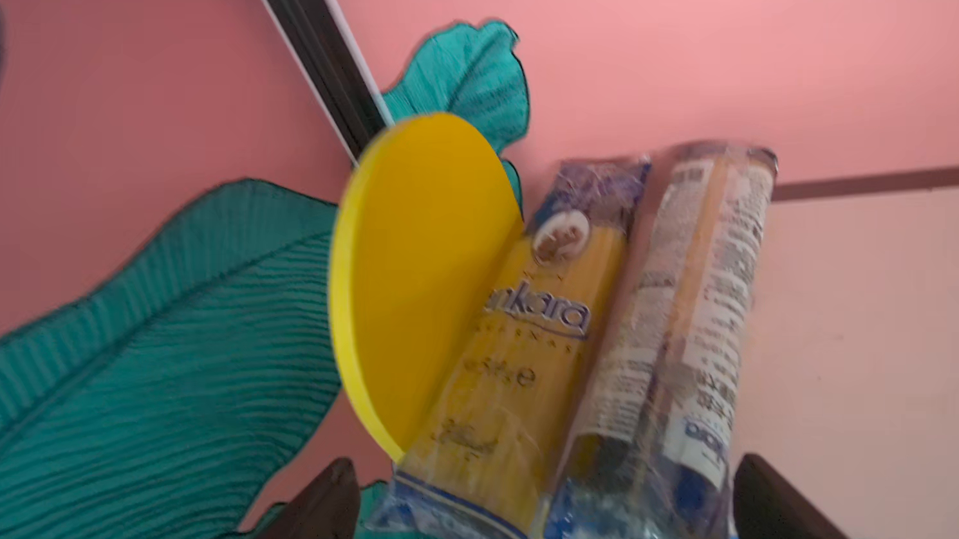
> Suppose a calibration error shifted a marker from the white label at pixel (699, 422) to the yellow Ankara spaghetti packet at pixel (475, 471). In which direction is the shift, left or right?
Left.
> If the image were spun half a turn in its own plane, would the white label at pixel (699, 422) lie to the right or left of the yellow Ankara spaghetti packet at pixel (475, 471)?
Left.
